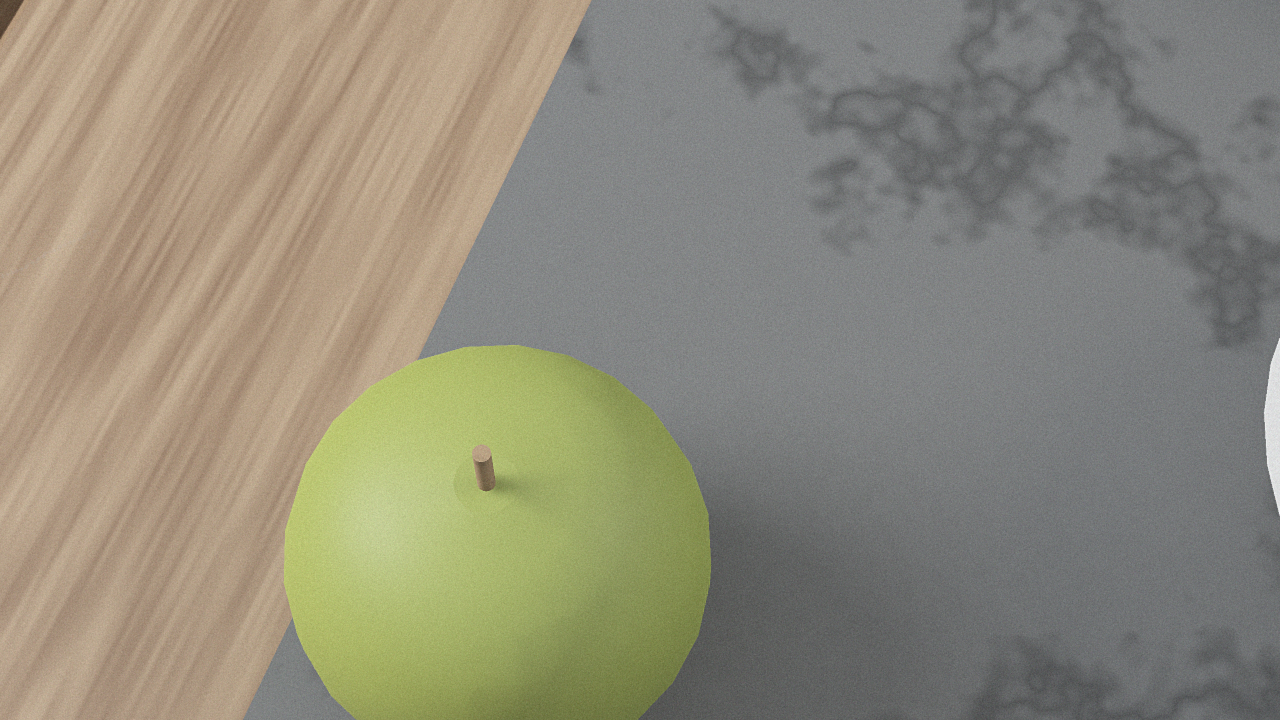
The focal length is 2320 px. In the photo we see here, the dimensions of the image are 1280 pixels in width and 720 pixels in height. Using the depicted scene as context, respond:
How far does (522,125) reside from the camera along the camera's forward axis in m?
0.404

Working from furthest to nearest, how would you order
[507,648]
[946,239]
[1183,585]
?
[946,239]
[1183,585]
[507,648]

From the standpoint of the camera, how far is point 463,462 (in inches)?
12.37

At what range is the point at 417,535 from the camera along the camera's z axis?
12.25 inches

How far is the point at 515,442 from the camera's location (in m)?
0.316

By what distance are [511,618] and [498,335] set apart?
86 mm

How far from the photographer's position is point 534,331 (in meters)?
0.386

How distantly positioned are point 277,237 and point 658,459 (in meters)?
0.101

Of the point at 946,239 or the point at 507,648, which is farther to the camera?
the point at 946,239

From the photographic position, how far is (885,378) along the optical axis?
0.382 meters

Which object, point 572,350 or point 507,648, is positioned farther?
point 572,350

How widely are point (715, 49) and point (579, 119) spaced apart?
2.8cm

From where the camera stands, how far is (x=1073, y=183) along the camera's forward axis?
0.398 meters

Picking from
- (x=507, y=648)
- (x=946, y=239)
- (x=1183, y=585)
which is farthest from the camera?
(x=946, y=239)

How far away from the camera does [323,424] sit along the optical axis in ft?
1.245

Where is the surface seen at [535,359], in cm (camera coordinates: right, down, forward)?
(-1.5, 0.0, 33.1)

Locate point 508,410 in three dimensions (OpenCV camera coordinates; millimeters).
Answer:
(-18, 7, 319)

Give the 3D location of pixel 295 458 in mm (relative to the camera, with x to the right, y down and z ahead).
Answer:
(-56, 16, 377)

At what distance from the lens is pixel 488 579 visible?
0.309m

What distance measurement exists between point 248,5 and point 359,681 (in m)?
0.147

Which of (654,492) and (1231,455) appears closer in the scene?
(654,492)

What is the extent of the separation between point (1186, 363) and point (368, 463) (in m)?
0.144

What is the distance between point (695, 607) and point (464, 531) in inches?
1.49
